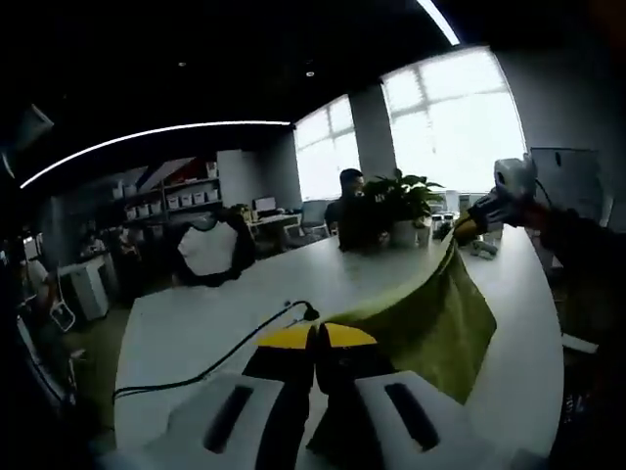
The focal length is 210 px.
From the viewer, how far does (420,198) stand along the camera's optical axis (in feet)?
2.771

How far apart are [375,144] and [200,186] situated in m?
3.994

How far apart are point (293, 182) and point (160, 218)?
3269 millimetres

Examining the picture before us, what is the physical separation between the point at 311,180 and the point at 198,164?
2.916 meters

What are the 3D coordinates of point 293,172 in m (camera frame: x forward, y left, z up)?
(4.415, 0.599, 1.337)

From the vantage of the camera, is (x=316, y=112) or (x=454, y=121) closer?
(x=454, y=121)

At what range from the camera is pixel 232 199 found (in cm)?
464.1

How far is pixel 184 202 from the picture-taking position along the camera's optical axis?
3.891m

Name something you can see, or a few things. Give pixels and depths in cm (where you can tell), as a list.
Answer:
- olive-green garment (430, 313)
- small puck (309, 313): 46.9 cm
- potted plant (400, 202): 87.6 cm
- seated person (348, 186): 165.1 cm
- white table (186, 328): 43.1 cm
- black-and-white garment (208, 249): 89.7 cm

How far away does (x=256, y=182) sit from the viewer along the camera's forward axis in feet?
16.843

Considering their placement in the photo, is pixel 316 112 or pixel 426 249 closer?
pixel 426 249

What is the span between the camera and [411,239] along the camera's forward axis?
0.899 metres

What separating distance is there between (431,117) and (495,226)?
244.6cm

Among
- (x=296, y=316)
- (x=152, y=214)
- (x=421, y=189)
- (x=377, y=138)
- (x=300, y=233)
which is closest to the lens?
(x=296, y=316)

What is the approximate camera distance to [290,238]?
301.9 cm

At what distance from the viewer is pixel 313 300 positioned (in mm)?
570

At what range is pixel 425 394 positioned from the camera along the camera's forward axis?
0.044 metres

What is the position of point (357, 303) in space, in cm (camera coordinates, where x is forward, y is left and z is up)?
(52.1, -9.8, -18.8)
